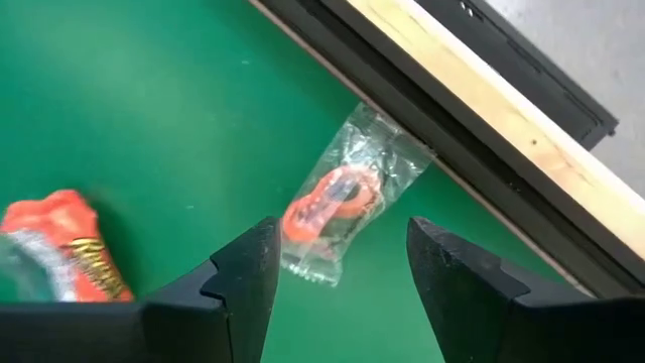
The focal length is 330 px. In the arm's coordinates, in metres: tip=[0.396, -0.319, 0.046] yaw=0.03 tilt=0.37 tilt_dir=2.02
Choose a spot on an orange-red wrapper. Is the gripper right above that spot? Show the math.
Orange-red wrapper: pixel (61, 251)
Going straight down, the gripper lands at: (357, 221)
Offset right in the picture ~ -0.129 m
Offset up in the picture ~ -0.014 m
Picture right, in the arm's axes = (cos(yaw), sin(yaw)) = (cos(0.03), sin(0.03)) = (1.000, 0.030)
Picture up, in the arm's axes = (-sin(yaw), cos(yaw)) = (-0.030, 1.000)
Move = offset right * picture right + offset up * picture up = -0.129 * (1.000, 0.030) + (-0.014) * (-0.030, 1.000) = (-0.129, -0.018) m
Target = tip + move = (0.396, -0.319) + (-0.129, -0.018) = (0.267, -0.337) m
Length of the move = sqrt((-0.129)**2 + (-0.018)**2) = 0.130 m
Lined up (within 0.02 m)? 0.130 >= 0.02, so no
